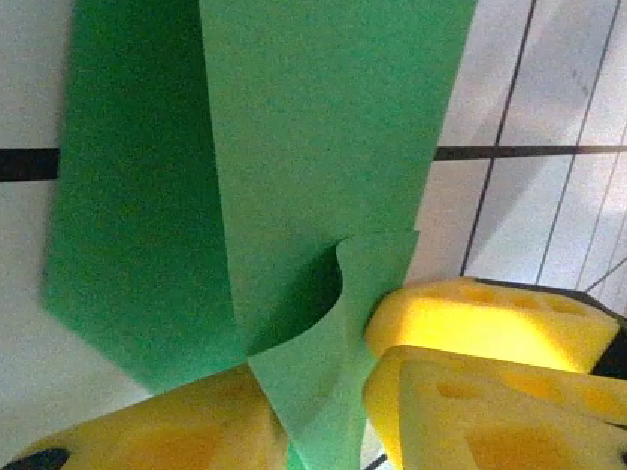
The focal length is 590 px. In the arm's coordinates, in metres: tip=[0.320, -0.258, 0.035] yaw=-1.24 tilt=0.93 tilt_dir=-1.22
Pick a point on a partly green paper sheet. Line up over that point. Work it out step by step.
Partly green paper sheet: pixel (214, 187)
Where the gripper would land: (306, 366)
Gap right in the image ≈ -0.002 m
Gap up in the image ≈ 0.029 m
Image right, in the arm's axes = (cos(yaw), sin(yaw)) = (cos(-1.24), sin(-1.24)) = (0.325, -0.946)
Image up, in the arm's axes = (-sin(yaw), cos(yaw)) = (0.946, 0.325)
Move = gap right × image right + gap up × image up = -0.002 × (0.325, -0.946) + 0.029 × (0.946, 0.325) = (0.027, 0.011) m
Goal = tip + move = (0.320, -0.258) + (0.027, 0.011) = (0.347, -0.247) m
Length of the move = √(0.027² + 0.011²) = 0.029 m
Lined up already (within 0.02 m)? 0.029 ≥ 0.02, so no
